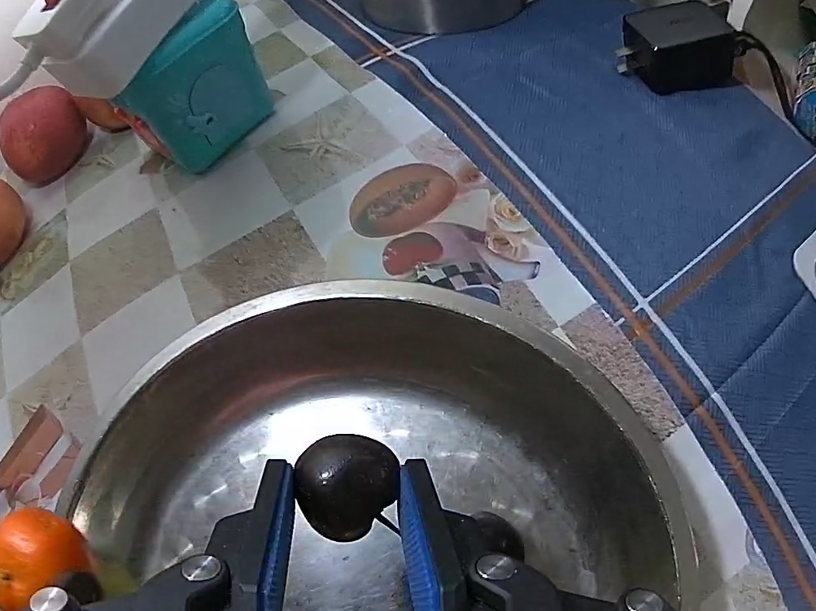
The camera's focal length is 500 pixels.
**Which way could the tangerine at 30,556 slide in the image and risk hitting the charger, right or left?**
right

**If a person has spotted the small dark round fruit at 347,485, is looking leftward in the picture the right advice for finding the charger?**
no

**Sweeping the tangerine at 30,556 farther from the small dark round fruit at 347,485: fingers go on which side of the tangerine at 30,556, right or left, in the camera view?**
right

**Relative to the steel bowl at 533,418, is steering to the right a move toward or away from it?**
toward

**Which half of the photo should I crop off to remove the part of the steel bowl at 533,418, left or right?**
right

